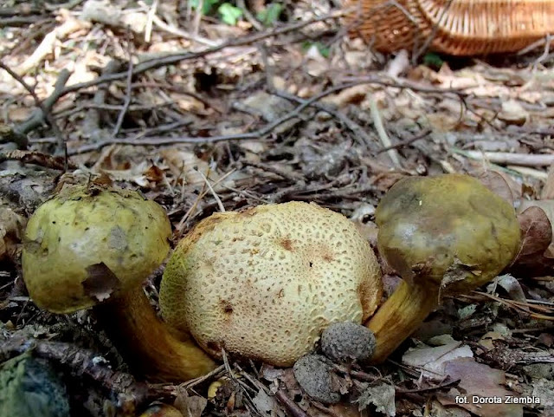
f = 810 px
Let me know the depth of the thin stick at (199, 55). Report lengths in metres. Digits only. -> 0.501
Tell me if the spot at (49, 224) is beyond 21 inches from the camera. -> No.
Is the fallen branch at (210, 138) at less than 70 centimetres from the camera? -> Yes.
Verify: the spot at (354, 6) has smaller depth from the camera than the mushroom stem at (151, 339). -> No.
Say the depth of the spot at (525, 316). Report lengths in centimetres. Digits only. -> 30.8
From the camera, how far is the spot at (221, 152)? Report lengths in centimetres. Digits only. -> 45.4
